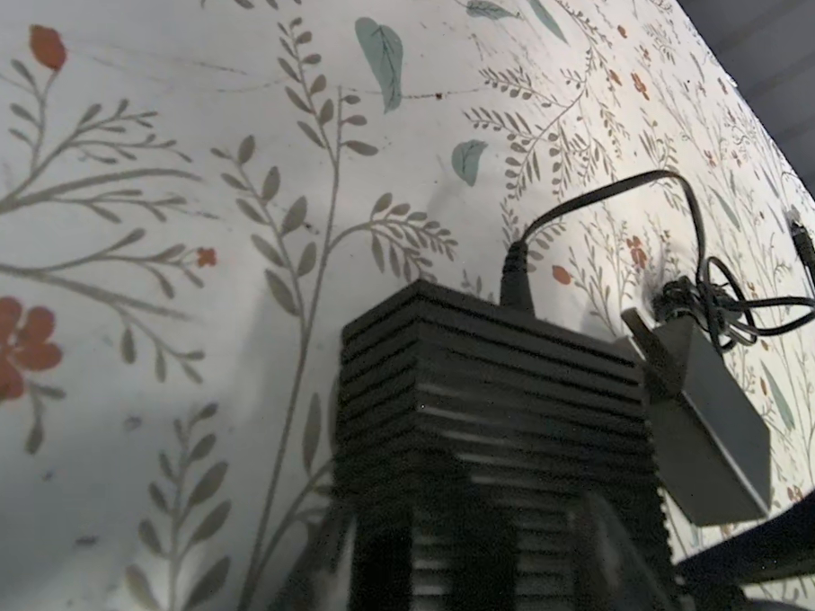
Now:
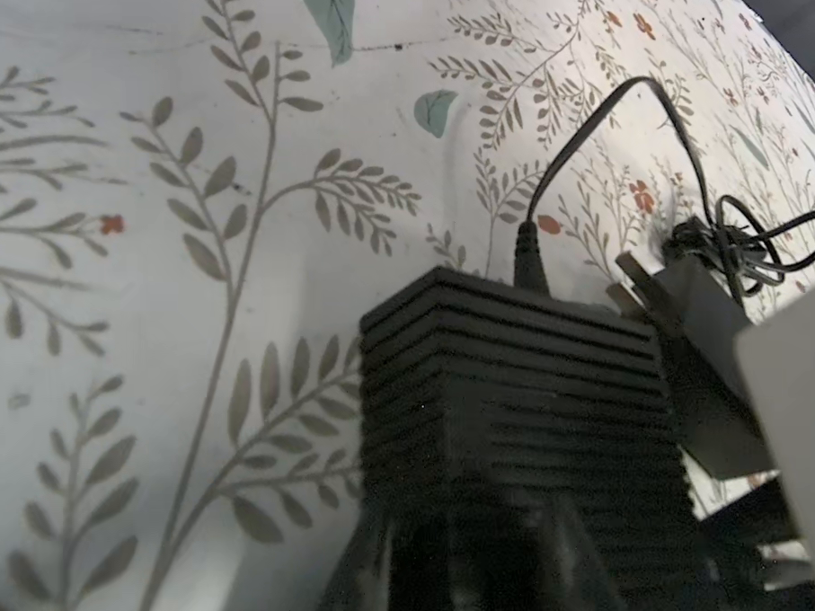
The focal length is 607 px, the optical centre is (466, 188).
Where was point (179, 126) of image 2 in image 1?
[260, 164]
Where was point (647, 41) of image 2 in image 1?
[642, 101]
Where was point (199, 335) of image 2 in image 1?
[279, 368]
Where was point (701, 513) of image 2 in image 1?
[681, 554]
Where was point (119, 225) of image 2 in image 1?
[212, 258]
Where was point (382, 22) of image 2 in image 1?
[425, 70]
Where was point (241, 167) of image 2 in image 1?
[310, 207]
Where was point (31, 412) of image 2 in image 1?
[143, 435]
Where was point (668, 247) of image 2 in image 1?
[659, 302]
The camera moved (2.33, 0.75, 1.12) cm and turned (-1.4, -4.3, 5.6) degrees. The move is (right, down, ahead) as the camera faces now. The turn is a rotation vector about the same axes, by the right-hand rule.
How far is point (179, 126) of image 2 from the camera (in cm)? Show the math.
Same point in image 1: (260, 164)
Lens distortion: small
Corrected for the turn = (260, 164) rotated by (1.4, 4.3, -5.6) degrees = (307, 167)
Disparity in x = 307 - 179 = 128 px
Pixels from centre = 307 - 466 = -159 px
Depth = (focal length · move right - pixels from centre · move ahead) / disparity = (607 · 2.33 - (-159) · 1.12) / 128 = (1414.31 - (-178.08)) / 128 = 1592.39 / 128 = 12.4 cm
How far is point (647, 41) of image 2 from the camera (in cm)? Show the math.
Same point in image 1: (642, 101)
Lens distortion: small, but non-square pixels can throw off triangulation
Depth ≈ 31.9 cm
